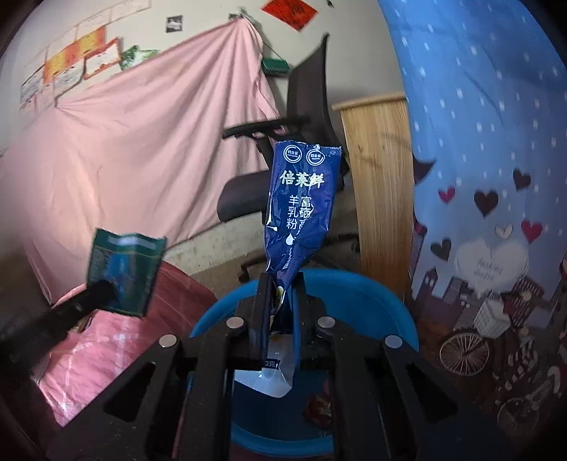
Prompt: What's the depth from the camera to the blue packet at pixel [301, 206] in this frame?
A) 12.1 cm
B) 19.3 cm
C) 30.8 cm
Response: A

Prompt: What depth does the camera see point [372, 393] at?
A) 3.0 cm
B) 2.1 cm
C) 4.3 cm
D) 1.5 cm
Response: C

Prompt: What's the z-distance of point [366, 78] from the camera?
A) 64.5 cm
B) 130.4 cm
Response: B

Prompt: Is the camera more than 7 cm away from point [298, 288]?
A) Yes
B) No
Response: A

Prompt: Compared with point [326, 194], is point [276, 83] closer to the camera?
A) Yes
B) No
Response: B

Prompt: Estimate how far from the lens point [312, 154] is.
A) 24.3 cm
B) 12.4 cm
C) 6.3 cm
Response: B

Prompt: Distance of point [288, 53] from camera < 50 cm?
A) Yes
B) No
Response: B

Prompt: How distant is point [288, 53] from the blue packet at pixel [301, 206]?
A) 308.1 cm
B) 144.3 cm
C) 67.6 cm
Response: B

